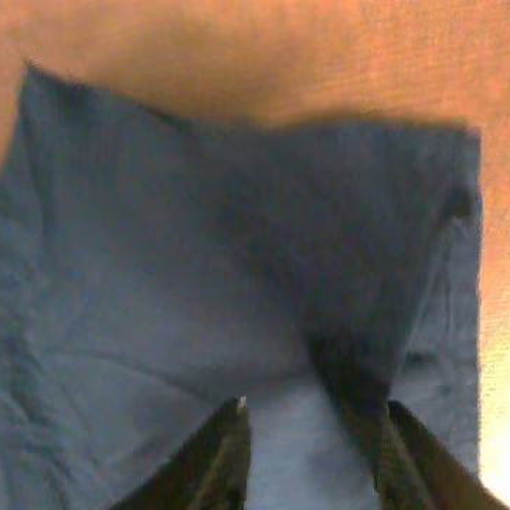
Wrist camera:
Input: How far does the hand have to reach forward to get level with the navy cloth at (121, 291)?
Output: 0.146 meters.
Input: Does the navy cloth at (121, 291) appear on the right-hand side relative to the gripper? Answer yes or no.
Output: No.
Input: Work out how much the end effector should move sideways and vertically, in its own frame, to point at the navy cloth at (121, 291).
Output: 0.104 meters left; 0.051 meters down.
